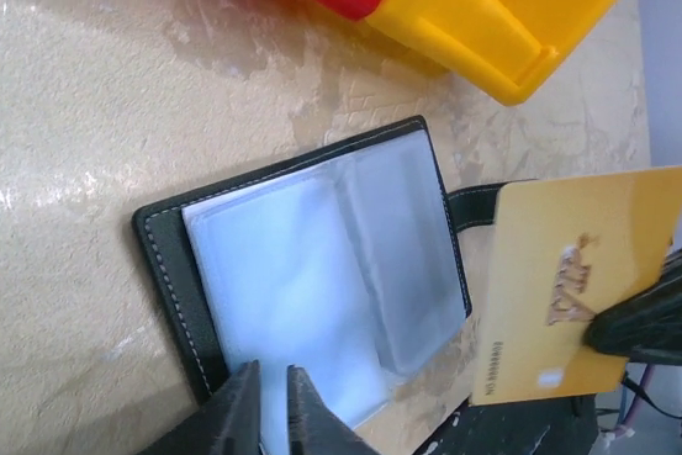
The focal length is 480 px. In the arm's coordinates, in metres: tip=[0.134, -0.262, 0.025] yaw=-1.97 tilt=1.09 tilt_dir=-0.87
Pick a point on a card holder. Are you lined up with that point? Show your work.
Card holder: at (159, 225)
Spot straight below the gripper: (246, 373)
Error right in the picture ≈ -0.035 m
Error up in the picture ≈ 0.043 m
Picture right, in the arm's axes = (cos(yaw), sin(yaw)) = (cos(-1.97), sin(-1.97)) = (-0.389, -0.921)
Picture up, in the arm's axes = (-sin(yaw), cos(yaw)) = (0.921, -0.389)
Move = error right × picture right + error up × picture up = -0.035 × (-0.389, -0.921) + 0.043 × (0.921, -0.389) = (0.053, 0.016) m
Target = tip + move = (0.134, -0.262) + (0.053, 0.016) = (0.187, -0.246) m
Length of the move = √(0.053² + 0.016²) = 0.055 m
Lined up (within 0.02 m)? 0.055 ≥ 0.02, so no
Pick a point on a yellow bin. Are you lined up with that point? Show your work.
Yellow bin: at (505, 43)
Spot straight below the gripper: (246, 373)
Error right in the picture ≈ 0.100 m
Error up in the picture ≈ 0.134 m
Picture right, in the arm's axes = (cos(yaw), sin(yaw)) = (cos(-1.97), sin(-1.97)) = (-0.389, -0.921)
Picture up, in the arm's axes = (-sin(yaw), cos(yaw)) = (0.921, -0.389)
Move = error right × picture right + error up × picture up = 0.100 × (-0.389, -0.921) + 0.134 × (0.921, -0.389) = (0.085, -0.144) m
Target = tip + move = (0.134, -0.262) + (0.085, -0.144) = (0.219, -0.406) m
Length of the move = √(0.085² + (-0.144)²) = 0.167 m
Lined up (within 0.02 m)? 0.167 ≥ 0.02, so no
